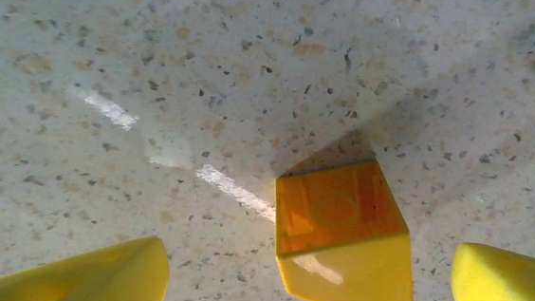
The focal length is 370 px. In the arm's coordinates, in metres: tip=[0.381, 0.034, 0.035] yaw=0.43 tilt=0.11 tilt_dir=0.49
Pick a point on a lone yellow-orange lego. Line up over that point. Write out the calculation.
Lone yellow-orange lego: pixel (341, 239)
Where the gripper would land: (308, 260)
Gap right in the image ≈ 0.008 m
Gap up in the image ≈ 0.010 m
Image right, in the arm's axes = (cos(yaw), sin(yaw)) = (cos(0.43), sin(0.43)) = (0.909, 0.417)
Image up, in the arm's axes = (-sin(yaw), cos(yaw)) = (-0.417, 0.909)
Move = gap right × image right + gap up × image up = 0.008 × (0.909, 0.417) + 0.010 × (-0.417, 0.909) = (0.003, 0.012) m
New position = tip + move = (0.381, 0.034) + (0.003, 0.012) = (0.384, 0.046) m
Distance to move = √(0.003² + 0.012²) = 0.012 m
Lined up already (within 0.02 m)? 0.012 < 0.02, so yes
